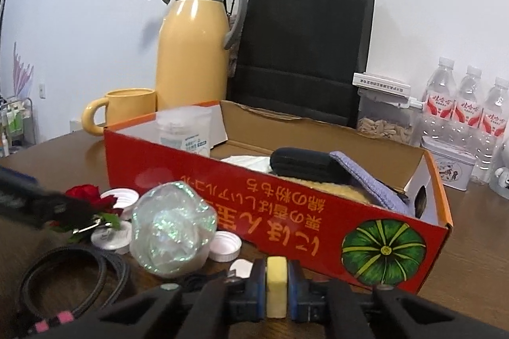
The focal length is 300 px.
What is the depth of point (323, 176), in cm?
23.8
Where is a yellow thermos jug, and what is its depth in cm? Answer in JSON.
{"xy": [196, 38], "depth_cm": 43.4}
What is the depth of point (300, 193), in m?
0.198
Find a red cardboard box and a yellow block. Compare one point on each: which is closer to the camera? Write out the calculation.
Red cardboard box: at (359, 244), depth ~ 19.6 cm
Yellow block: at (275, 263), depth ~ 11.7 cm
Compare the depths: 11.7 < 19.6
Answer: yellow block
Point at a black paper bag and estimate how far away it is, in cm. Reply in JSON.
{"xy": [304, 41], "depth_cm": 49.7}
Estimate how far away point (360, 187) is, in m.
0.229
